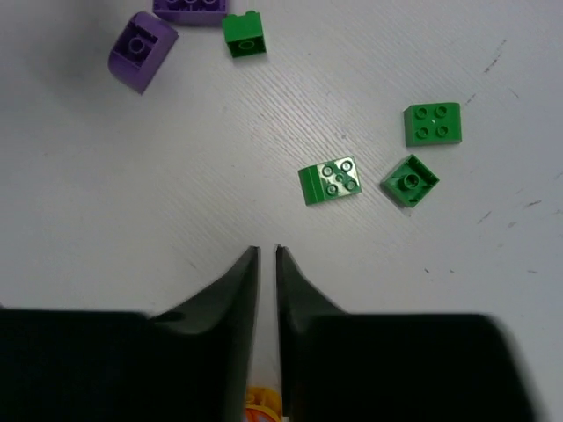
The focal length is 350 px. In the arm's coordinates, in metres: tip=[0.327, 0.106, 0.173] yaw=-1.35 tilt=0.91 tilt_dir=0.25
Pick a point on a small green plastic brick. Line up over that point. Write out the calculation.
Small green plastic brick: at (327, 180)
Spot straight below the gripper: (281, 238)
Error right in the picture ≈ 0.039 m
Error up in the picture ≈ 0.050 m
Picture right, in the arm's axes = (cos(yaw), sin(yaw)) = (cos(-1.35), sin(-1.35)) = (0.219, -0.976)
Picture up, in the arm's axes = (-sin(yaw), cos(yaw)) = (0.976, 0.219)
Move = error right · picture right + error up · picture up = 0.039 · (0.219, -0.976) + 0.050 · (0.976, 0.219) = (0.057, -0.027) m
New position = tip + move = (0.327, 0.106) + (0.057, -0.027) = (0.384, 0.079) m
Length of the move = √(0.057² + (-0.027)²) = 0.063 m
Lined up before the move (within 0.02 m)? 0.063 ≥ 0.02, so no
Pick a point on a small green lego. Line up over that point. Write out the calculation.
Small green lego: at (411, 180)
Spot straight below the gripper: (281, 238)
Error right in the picture ≈ 0.111 m
Error up in the picture ≈ 0.051 m
Picture right, in the arm's axes = (cos(yaw), sin(yaw)) = (cos(-1.35), sin(-1.35)) = (0.219, -0.976)
Picture up, in the arm's axes = (-sin(yaw), cos(yaw)) = (0.976, 0.219)
Move = error right · picture right + error up · picture up = 0.111 · (0.219, -0.976) + 0.051 · (0.976, 0.219) = (0.074, -0.097) m
New position = tip + move = (0.327, 0.106) + (0.074, -0.097) = (0.401, 0.009) m
Length of the move = √(0.074² + (-0.097)²) = 0.122 m
Lined up before the move (within 0.02 m)? 0.122 ≥ 0.02, so no
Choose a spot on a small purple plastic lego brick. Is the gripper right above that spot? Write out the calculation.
Small purple plastic lego brick: at (147, 39)
Spot straight below the gripper: (281, 238)
Error right in the picture ≈ -0.118 m
Error up in the picture ≈ 0.173 m
Picture right, in the arm's axes = (cos(yaw), sin(yaw)) = (cos(-1.35), sin(-1.35)) = (0.219, -0.976)
Picture up, in the arm's axes = (-sin(yaw), cos(yaw)) = (0.976, 0.219)
Move = error right · picture right + error up · picture up = -0.118 · (0.219, -0.976) + 0.173 · (0.976, 0.219) = (0.143, 0.153) m
New position = tip + move = (0.327, 0.106) + (0.143, 0.153) = (0.470, 0.259) m
Length of the move = √(0.143² + 0.153²) = 0.209 m
Lined up (within 0.02 m)? 0.209 ≥ 0.02, so no
